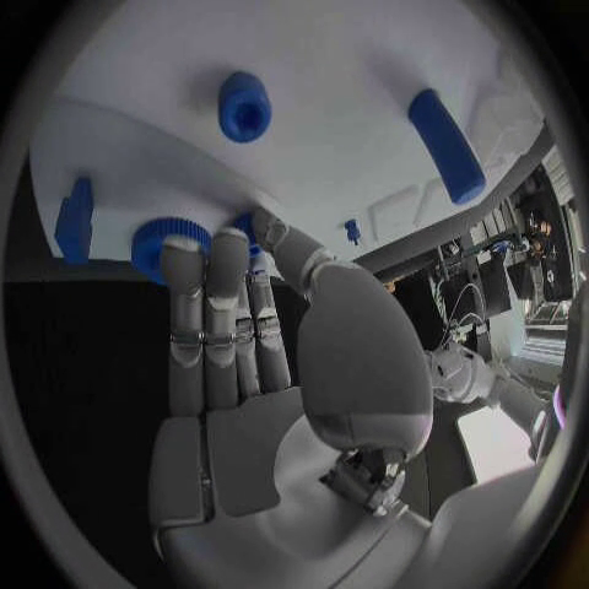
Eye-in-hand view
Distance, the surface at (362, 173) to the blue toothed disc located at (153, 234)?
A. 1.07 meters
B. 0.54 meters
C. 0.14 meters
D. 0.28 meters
C
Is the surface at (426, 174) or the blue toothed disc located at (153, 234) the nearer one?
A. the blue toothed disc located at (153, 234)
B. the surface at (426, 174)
A
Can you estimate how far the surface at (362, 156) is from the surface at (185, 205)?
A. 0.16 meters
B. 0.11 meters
B
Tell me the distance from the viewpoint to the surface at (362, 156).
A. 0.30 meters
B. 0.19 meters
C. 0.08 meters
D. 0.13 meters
C
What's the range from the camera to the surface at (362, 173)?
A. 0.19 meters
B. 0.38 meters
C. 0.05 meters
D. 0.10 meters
D
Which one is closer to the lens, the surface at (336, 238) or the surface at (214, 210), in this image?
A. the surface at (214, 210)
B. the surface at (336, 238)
A
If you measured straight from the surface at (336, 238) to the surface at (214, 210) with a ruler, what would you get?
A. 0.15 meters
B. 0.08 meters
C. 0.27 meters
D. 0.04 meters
A
